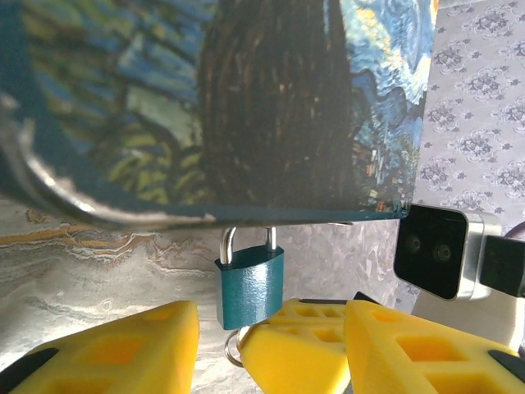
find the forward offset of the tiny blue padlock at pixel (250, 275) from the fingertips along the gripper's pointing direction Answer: ~1.6 cm.
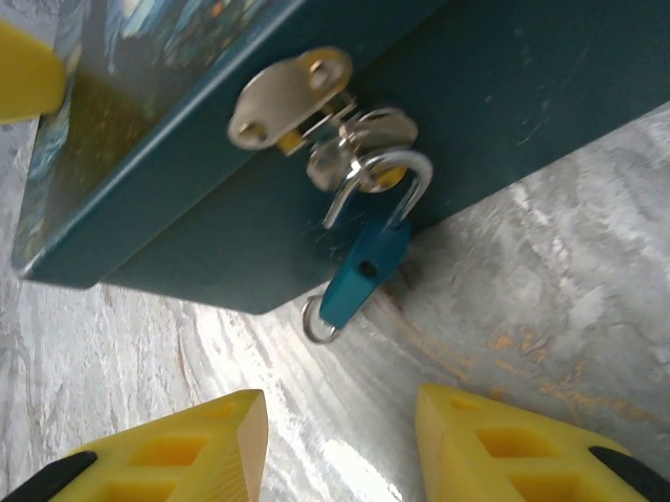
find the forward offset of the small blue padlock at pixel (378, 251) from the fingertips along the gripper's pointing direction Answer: ~1.8 cm.
